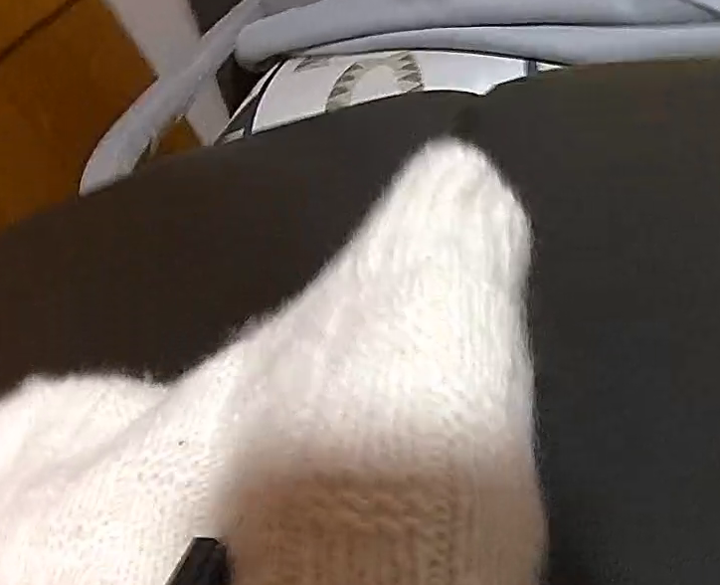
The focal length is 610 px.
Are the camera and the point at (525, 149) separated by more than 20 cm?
yes
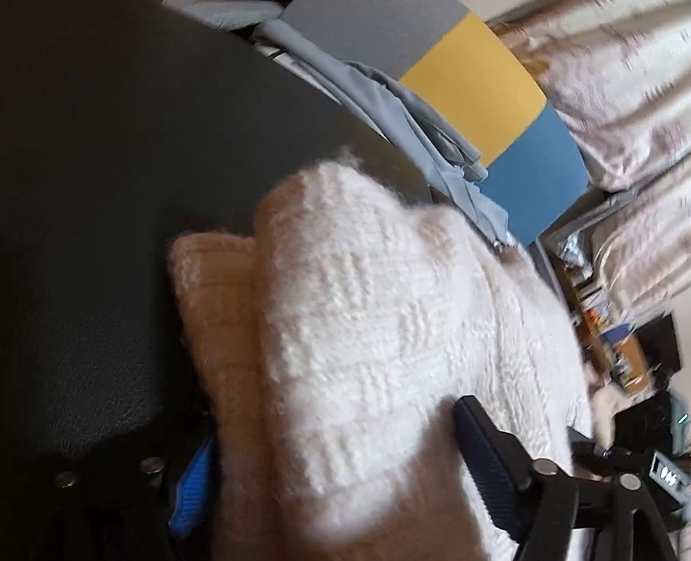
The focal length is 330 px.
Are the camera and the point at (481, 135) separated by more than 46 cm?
yes
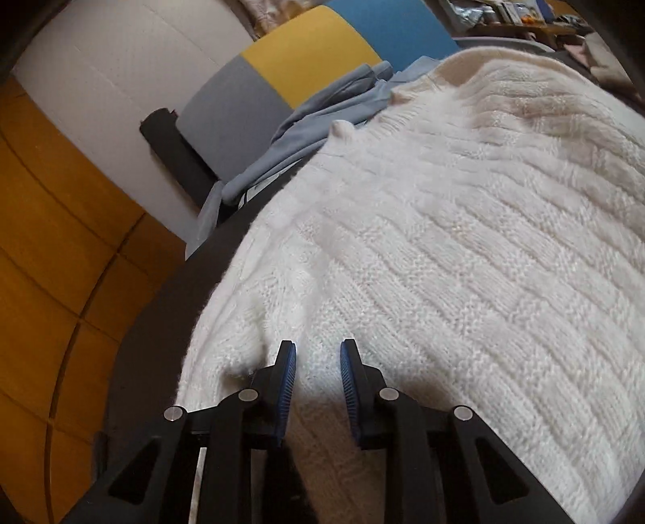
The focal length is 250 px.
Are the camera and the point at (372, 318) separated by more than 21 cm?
no
